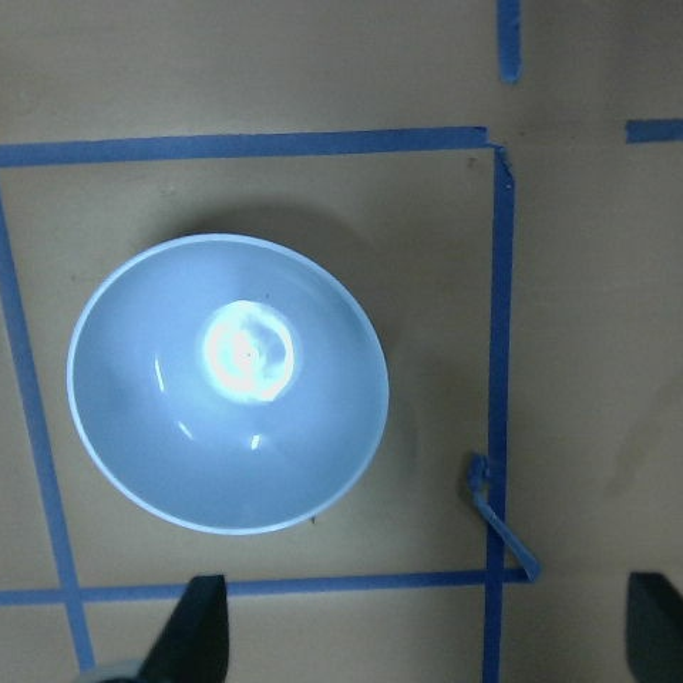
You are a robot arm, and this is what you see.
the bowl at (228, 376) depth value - 0.330 m
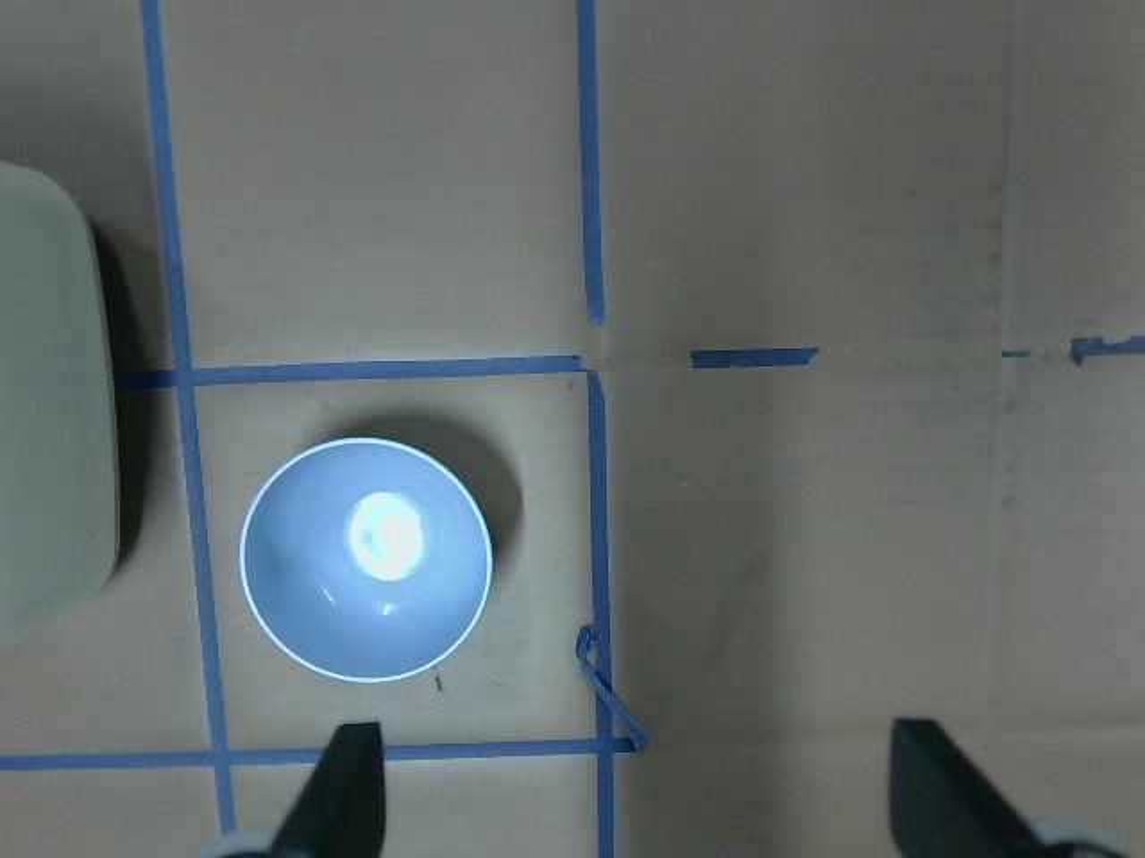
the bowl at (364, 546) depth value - 0.492 m
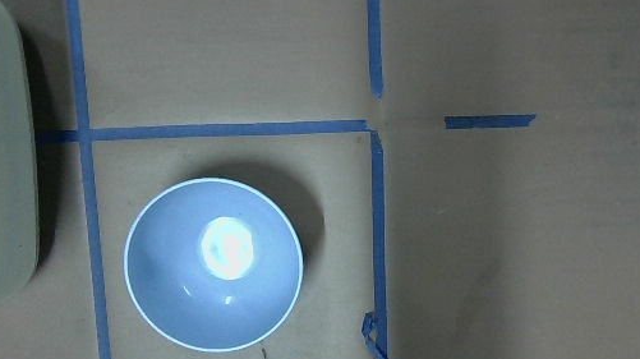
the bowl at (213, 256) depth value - 0.495 m
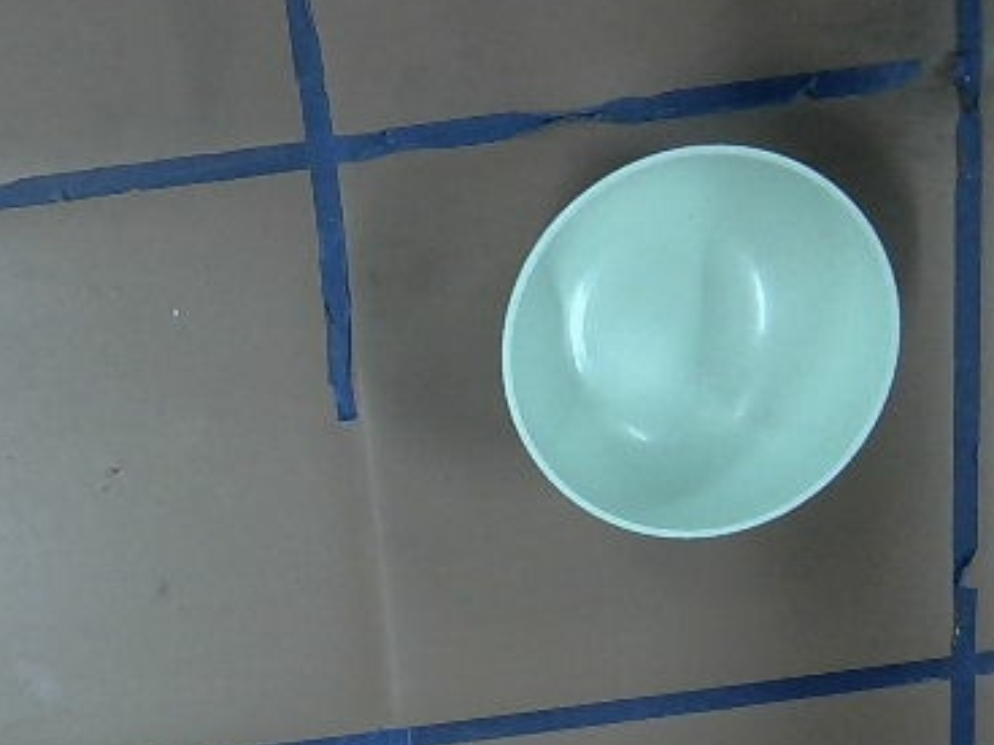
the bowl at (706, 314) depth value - 0.469 m
